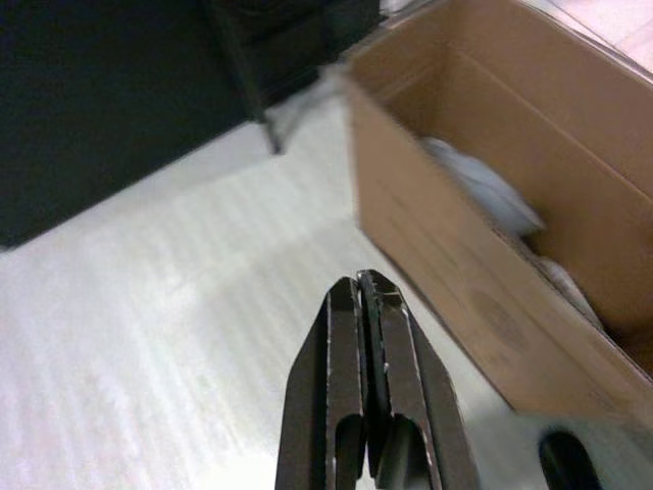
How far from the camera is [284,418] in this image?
69 millimetres

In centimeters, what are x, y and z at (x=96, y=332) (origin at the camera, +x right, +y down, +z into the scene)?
(-43.6, 16.6, 76.7)

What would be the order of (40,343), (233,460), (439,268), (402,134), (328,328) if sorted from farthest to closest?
1. (40,343)
2. (233,460)
3. (439,268)
4. (402,134)
5. (328,328)

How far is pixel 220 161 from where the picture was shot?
0.879m

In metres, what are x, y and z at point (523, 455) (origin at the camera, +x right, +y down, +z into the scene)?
(0.289, 0.320, 0.621)

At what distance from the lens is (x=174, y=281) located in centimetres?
78.7

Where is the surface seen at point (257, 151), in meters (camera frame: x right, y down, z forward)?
(-0.155, -0.194, 0.880)

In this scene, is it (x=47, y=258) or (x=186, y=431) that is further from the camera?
(x=47, y=258)

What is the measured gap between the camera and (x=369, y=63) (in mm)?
444

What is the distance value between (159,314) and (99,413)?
0.190 m

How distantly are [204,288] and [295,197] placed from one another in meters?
0.246

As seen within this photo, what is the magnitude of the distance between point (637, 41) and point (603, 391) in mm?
872

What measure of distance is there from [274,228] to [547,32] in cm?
54.5

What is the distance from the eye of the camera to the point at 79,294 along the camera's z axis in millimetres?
800

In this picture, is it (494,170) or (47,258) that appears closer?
(494,170)

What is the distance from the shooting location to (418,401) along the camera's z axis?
66 millimetres

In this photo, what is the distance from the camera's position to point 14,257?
2.779ft

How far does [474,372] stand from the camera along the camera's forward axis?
658mm

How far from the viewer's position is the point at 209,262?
79.4 centimetres

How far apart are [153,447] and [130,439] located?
0.045 m

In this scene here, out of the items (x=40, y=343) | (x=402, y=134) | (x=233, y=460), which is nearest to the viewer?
(x=402, y=134)

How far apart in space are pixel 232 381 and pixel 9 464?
1.311 feet

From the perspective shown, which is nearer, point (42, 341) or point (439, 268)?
point (439, 268)
